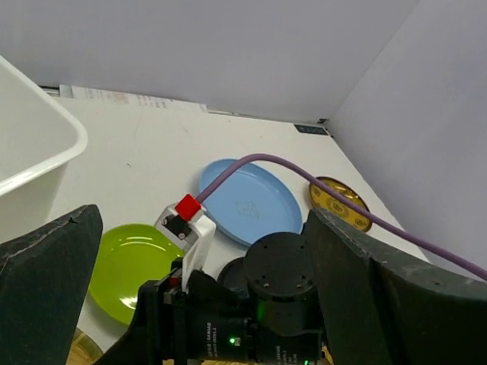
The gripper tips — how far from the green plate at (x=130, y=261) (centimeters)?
Approximately 38.0 cm

